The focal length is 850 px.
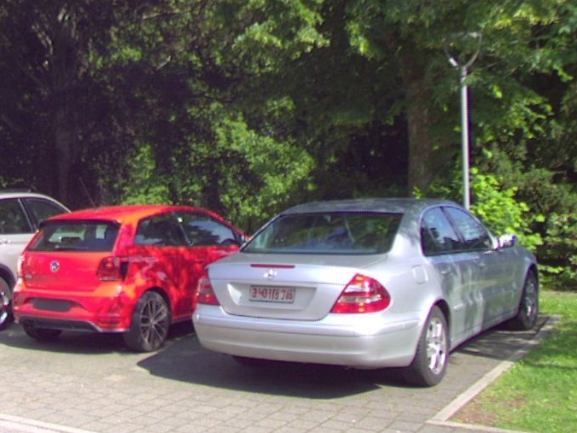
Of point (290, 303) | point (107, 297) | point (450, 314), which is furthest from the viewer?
point (107, 297)

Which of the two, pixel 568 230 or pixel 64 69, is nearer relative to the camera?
pixel 568 230

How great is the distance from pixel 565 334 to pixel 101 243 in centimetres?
467

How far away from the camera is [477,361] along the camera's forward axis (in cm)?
820

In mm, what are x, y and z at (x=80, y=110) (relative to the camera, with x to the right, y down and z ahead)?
(-7064, -3549, 28511)

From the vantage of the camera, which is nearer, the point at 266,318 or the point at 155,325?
the point at 266,318

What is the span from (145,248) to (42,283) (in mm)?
1126

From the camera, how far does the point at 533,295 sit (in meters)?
9.62

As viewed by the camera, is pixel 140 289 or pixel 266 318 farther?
pixel 140 289

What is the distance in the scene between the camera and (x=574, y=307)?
1050 cm

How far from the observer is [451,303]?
7.37m

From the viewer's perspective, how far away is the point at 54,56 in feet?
108

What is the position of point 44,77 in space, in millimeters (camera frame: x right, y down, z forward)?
(-9899, -5585, 33850)

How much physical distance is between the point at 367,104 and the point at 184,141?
18393mm

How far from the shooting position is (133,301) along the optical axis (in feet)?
26.8

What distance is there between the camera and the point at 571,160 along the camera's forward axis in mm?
20664

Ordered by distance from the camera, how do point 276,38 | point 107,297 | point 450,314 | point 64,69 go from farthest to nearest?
point 64,69, point 276,38, point 107,297, point 450,314

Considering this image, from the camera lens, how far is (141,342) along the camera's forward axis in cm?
832

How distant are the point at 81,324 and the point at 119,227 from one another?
104 centimetres

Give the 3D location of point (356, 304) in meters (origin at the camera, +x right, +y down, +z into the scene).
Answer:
(0.45, 0.61, 6.47)

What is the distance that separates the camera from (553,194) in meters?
19.8

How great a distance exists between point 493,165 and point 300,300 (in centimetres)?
1409

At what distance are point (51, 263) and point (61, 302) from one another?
1.32ft
